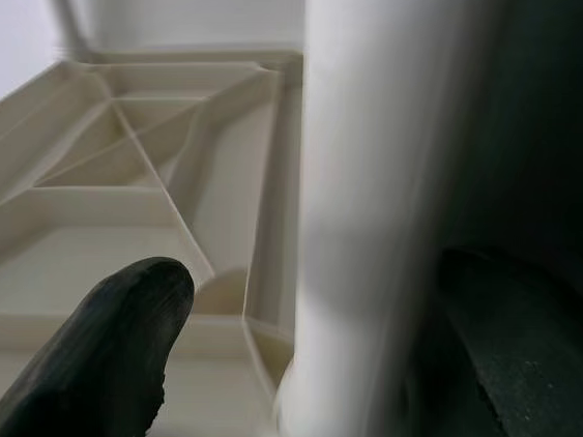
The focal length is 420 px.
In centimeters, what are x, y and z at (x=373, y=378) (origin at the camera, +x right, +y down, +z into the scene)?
(1.9, 3.7, 9.7)

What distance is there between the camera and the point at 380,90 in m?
0.07

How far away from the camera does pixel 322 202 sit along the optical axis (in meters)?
0.08

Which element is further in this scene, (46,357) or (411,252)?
(411,252)

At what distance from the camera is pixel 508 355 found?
0.07 meters

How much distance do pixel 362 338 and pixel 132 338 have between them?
48 millimetres

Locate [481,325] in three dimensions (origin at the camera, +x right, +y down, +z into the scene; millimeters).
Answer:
(36, 20, 80)

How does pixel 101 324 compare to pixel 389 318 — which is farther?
pixel 389 318

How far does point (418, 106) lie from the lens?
0.221 feet

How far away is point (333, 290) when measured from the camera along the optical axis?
8.5 centimetres

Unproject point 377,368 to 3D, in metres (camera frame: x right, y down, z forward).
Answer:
(0.019, 0.034, 0.095)

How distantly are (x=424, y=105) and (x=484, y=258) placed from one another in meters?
0.03

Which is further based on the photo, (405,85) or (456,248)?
(456,248)

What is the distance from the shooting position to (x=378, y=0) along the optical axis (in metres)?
0.06

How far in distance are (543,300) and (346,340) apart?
3.9 cm

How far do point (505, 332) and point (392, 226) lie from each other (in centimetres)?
2.7

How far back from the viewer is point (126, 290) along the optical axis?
0.236ft

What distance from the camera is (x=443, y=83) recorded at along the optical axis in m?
0.07

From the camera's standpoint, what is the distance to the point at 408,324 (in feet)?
0.30
